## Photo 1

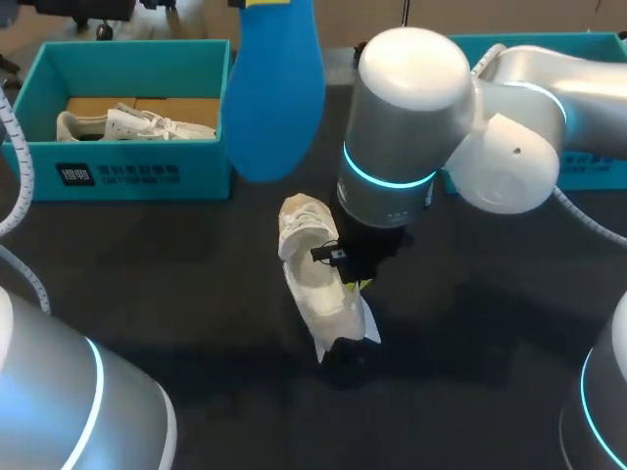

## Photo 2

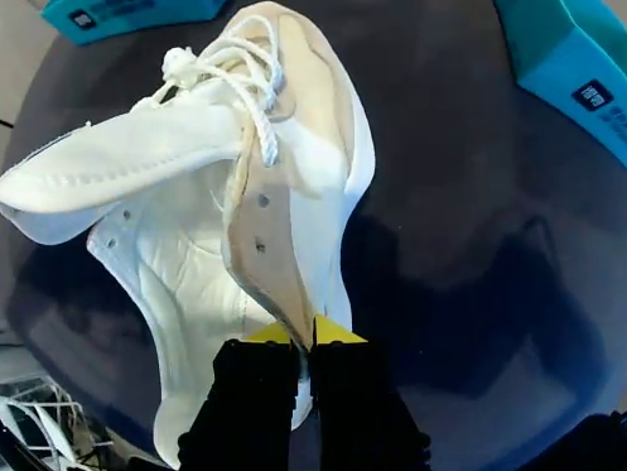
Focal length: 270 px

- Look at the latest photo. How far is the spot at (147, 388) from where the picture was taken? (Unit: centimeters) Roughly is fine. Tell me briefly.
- Its depth is about 25 centimetres.
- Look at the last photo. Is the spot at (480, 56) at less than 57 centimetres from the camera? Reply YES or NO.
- YES
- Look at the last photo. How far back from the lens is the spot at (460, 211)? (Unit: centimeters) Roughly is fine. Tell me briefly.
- That's 23 centimetres.
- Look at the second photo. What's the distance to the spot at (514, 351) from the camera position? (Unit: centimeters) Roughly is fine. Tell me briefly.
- 22 centimetres from the camera.
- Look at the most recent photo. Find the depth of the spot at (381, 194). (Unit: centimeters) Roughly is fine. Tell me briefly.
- 24 centimetres from the camera.
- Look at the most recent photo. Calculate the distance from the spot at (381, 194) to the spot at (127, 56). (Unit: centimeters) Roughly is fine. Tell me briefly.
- Roughly 41 centimetres in a straight line.
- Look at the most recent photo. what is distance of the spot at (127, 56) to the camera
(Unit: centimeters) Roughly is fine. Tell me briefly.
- 26 centimetres from the camera.
